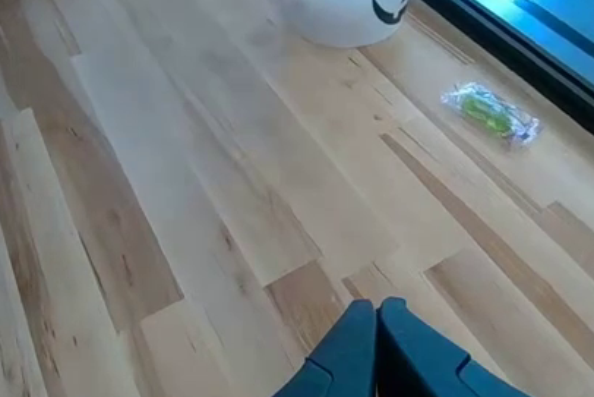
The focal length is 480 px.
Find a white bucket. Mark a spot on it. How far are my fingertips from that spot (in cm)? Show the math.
Where the fingertips would meet: pixel (380, 319), depth ~ 10.9 cm
White bucket: pixel (343, 8), depth ~ 39.1 cm
Ahead = object depth - fingertip depth = 39.1 - 10.9 = 28.2 cm
Right of the fingertips ~ -0.3 cm
Down from the fingertips ~ -20.8 cm
Distance = sqrt(ahead**2 + right**2 + down**2) = sqrt(28.2**2 + (-0.3)**2 + (-20.8)**2) = 35.0 cm
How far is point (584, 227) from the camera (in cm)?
31.6
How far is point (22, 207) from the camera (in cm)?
33.1
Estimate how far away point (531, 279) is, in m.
0.296
